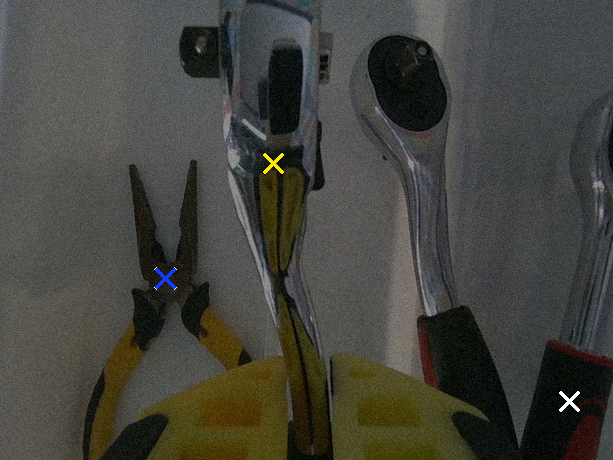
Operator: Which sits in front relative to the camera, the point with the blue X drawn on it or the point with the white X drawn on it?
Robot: the point with the white X drawn on it
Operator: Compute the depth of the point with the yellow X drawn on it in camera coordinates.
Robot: ~6.3cm
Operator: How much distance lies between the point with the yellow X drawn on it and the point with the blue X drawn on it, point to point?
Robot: ~13.5cm
